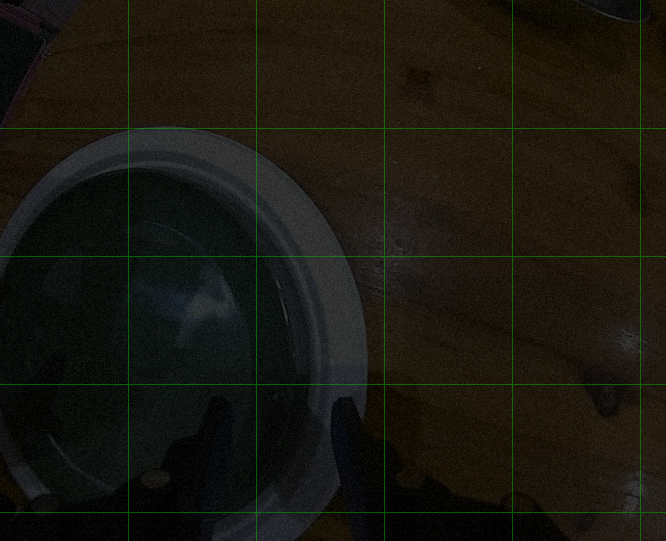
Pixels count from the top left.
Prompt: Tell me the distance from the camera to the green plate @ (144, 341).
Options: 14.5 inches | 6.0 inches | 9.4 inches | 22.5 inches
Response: 6.0 inches

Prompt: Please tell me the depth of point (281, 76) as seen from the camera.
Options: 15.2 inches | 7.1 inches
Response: 7.1 inches

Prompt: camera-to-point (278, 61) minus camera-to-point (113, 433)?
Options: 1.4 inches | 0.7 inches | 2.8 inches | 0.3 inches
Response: 1.4 inches

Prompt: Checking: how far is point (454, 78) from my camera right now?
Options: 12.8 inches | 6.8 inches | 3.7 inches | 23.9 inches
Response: 6.8 inches

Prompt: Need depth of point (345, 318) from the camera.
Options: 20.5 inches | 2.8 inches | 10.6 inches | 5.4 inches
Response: 5.4 inches

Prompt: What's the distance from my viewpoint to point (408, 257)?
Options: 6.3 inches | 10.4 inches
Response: 6.3 inches

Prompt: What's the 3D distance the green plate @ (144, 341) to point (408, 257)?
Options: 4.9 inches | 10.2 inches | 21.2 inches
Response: 4.9 inches

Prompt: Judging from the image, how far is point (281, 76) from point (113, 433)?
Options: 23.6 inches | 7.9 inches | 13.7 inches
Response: 7.9 inches

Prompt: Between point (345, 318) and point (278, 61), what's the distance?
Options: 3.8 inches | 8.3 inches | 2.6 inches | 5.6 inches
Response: 5.6 inches

